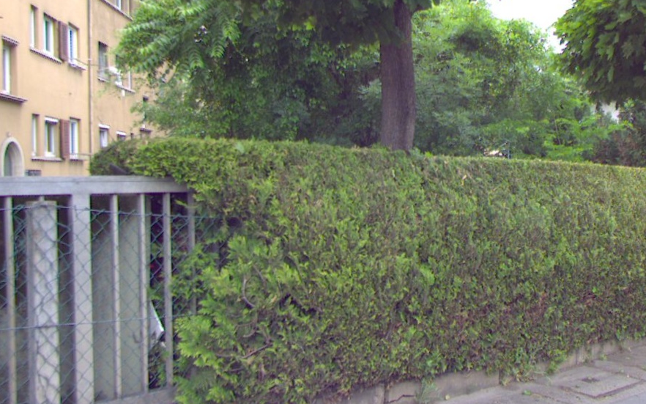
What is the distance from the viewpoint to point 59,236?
11.2 ft

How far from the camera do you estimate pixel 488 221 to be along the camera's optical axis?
487 cm

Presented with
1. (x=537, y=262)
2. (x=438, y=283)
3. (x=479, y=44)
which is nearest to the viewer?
(x=438, y=283)

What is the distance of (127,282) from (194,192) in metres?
0.54

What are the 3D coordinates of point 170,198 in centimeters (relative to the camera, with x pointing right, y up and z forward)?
(-77, 2, 373)

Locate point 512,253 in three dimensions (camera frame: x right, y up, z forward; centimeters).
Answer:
(135, -35, 511)

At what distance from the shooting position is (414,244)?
174 inches

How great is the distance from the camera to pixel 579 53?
827 cm

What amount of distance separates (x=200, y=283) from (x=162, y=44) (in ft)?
30.0

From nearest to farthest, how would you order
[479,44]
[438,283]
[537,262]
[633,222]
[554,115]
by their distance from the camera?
1. [438,283]
2. [537,262]
3. [633,222]
4. [479,44]
5. [554,115]

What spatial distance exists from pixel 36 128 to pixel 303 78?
1114 cm

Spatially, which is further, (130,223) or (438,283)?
(438,283)

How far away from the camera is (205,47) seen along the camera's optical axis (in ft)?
39.7

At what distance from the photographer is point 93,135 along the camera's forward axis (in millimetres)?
26275

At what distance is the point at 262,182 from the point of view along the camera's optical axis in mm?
3766

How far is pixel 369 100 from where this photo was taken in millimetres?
11831

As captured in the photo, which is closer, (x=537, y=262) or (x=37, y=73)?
(x=537, y=262)

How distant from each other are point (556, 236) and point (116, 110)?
84.3 ft

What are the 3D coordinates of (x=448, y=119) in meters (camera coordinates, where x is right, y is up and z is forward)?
(1.99, 1.26, 11.38)

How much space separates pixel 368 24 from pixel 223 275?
6.51ft

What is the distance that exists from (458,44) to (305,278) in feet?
30.8

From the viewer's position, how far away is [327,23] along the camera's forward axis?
4.84 meters

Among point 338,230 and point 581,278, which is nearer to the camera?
point 338,230
